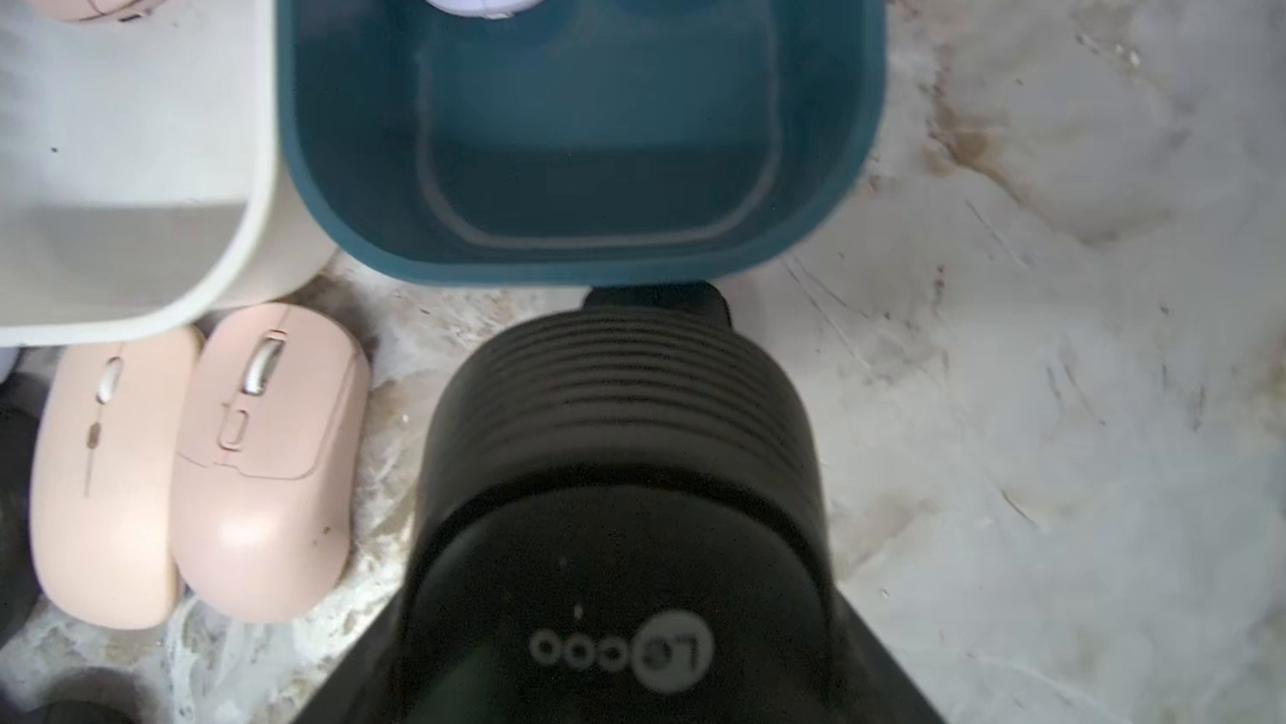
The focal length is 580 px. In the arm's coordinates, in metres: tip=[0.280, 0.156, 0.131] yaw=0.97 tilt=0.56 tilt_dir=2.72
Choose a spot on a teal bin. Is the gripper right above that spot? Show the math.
Teal bin: pixel (631, 136)
Spot straight below the gripper: (653, 459)
Gap right in the picture ≈ -0.008 m
Gap up in the picture ≈ 0.111 m
Picture right, in the arm's axes = (cos(yaw), sin(yaw)) = (cos(0.97), sin(0.97)) = (0.565, 0.825)
Picture up, in the arm's axes = (-sin(yaw), cos(yaw)) = (-0.825, 0.565)
Move = gap right · picture right + gap up · picture up = -0.008 · (0.565, 0.825) + 0.111 · (-0.825, 0.565) = (-0.096, 0.056) m
New position = tip + move = (0.280, 0.156) + (-0.096, 0.056) = (0.184, 0.212) m
Distance to move = √((-0.096)² + 0.056²) = 0.111 m
Lined up (within 0.02 m)? 0.111 ≥ 0.02, so no
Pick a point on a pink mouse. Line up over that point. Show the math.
Pink mouse: pixel (282, 372)
Spot straight below the gripper: (653, 459)
Gap right in the picture ≈ -0.126 m
Gap up in the picture ≈ 0.030 m
Picture right, in the arm's axes = (cos(yaw), sin(yaw)) = (cos(0.97), sin(0.97)) = (0.565, 0.825)
Picture up, in the arm's axes = (-sin(yaw), cos(yaw)) = (-0.825, 0.565)
Move = gap right · picture right + gap up · picture up = -0.126 · (0.565, 0.825) + 0.030 · (-0.825, 0.565) = (-0.096, -0.087) m
New position = tip + move = (0.280, 0.156) + (-0.096, -0.087) = (0.184, 0.069) m
Distance to move = √((-0.096)² + (-0.087)²) = 0.130 m
Lined up already (within 0.02 m)? 0.130 ≥ 0.02, so no
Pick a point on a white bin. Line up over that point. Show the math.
White bin: pixel (49, 186)
Spot straight below the gripper: (653, 459)
Gap right in the picture ≈ -0.247 m
Gap up in the picture ≈ 0.097 m
Picture right, in the arm's axes = (cos(yaw), sin(yaw)) = (cos(0.97), sin(0.97)) = (0.565, 0.825)
Picture up, in the arm's axes = (-sin(yaw), cos(yaw)) = (-0.825, 0.565)
Move = gap right · picture right + gap up · picture up = -0.247 · (0.565, 0.825) + 0.097 · (-0.825, 0.565) = (-0.220, -0.149) m
New position = tip + move = (0.280, 0.156) + (-0.220, -0.149) = (0.060, 0.007) m
Distance to move = √((-0.220)² + (-0.149)²) = 0.266 m
Lined up already (within 0.02 m)? 0.266 ≥ 0.02, so no
